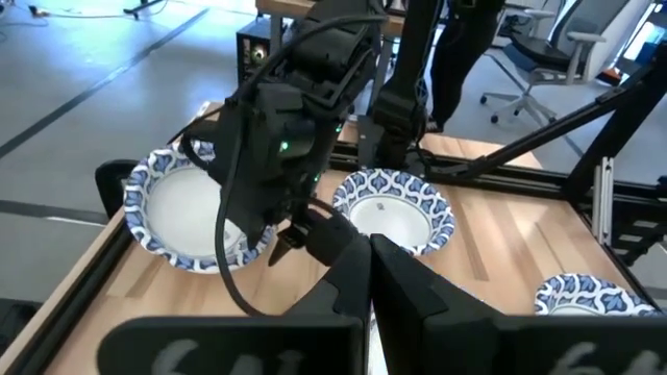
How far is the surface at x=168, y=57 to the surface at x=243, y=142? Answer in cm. Just about 323.2 cm.
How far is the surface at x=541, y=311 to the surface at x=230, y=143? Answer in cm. Just about 39.6 cm.
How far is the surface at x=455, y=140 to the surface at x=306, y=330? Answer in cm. Just about 80.4 cm.
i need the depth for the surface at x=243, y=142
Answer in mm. Roughly 270 mm.
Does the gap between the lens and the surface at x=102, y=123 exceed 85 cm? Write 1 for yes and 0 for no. 1
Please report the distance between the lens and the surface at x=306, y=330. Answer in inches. Estimated at 1.4 in.
